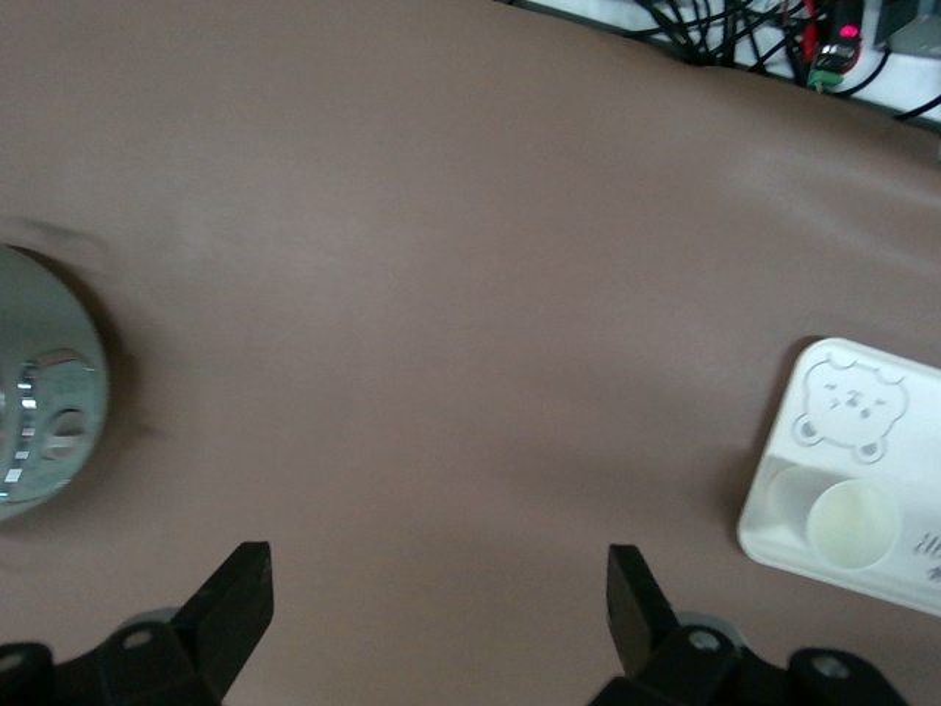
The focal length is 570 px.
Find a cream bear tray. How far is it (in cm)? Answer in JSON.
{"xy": [841, 511], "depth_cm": 45.4}
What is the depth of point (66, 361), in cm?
44.2
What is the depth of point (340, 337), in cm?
52.0
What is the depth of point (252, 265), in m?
0.514
